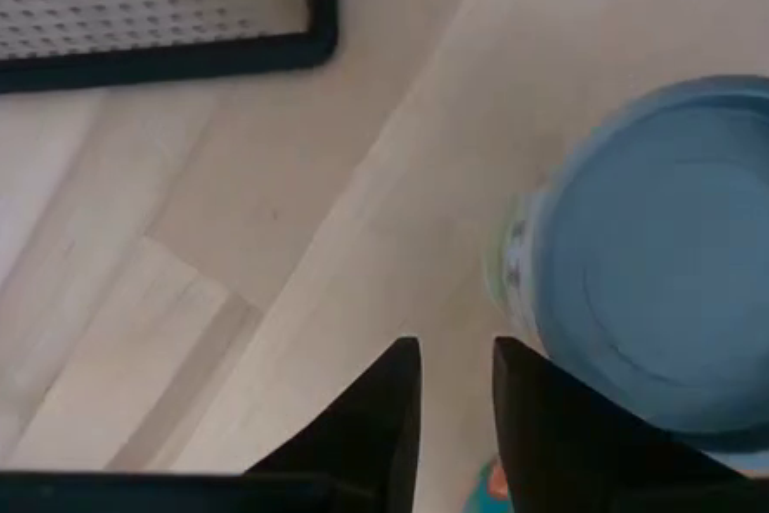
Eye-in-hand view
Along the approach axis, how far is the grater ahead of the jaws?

5.6 cm

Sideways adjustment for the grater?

10.4 cm left

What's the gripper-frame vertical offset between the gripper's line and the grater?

6.6 cm up

